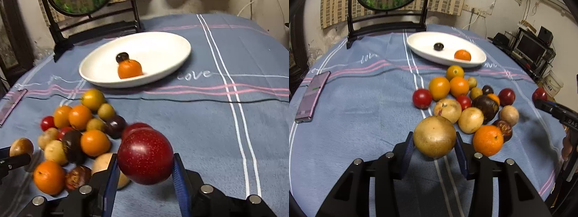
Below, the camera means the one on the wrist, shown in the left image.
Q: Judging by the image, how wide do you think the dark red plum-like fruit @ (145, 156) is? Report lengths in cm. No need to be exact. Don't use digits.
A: four centimetres
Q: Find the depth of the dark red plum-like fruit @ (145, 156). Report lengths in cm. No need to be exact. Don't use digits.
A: ten centimetres
